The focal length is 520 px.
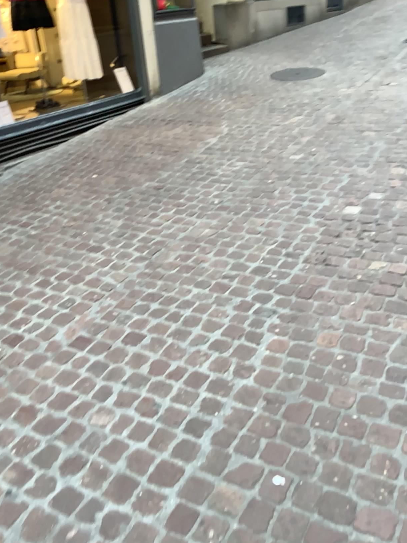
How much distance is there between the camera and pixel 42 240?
343 centimetres

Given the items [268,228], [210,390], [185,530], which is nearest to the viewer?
[185,530]

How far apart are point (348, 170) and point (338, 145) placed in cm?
57

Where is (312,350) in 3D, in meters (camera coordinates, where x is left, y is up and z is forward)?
(-0.45, -0.32, 2.17)

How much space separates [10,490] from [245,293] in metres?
1.35

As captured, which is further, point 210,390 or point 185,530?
point 210,390

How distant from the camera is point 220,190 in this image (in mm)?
3831

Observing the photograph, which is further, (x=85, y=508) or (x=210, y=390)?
(x=210, y=390)

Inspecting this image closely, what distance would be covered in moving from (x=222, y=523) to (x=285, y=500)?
7.7 inches

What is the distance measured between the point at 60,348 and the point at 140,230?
47.1 inches

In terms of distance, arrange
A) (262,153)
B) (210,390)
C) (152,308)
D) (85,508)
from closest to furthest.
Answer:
(85,508)
(210,390)
(152,308)
(262,153)

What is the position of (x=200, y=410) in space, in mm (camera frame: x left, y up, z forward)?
(11, -512, 1959)

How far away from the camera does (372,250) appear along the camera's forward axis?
2.79m

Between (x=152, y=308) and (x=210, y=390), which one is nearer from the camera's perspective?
(x=210, y=390)

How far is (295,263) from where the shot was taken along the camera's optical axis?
2803mm

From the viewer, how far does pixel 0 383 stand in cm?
225

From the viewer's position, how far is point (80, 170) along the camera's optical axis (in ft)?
15.1

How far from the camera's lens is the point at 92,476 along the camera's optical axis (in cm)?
176

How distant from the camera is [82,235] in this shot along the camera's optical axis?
3430 mm

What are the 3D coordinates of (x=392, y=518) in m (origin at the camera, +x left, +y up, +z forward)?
(-0.53, -0.69, 1.50)

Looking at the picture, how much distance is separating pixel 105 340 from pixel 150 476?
2.66ft

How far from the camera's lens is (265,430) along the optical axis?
1.84m

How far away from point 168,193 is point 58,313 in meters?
1.56
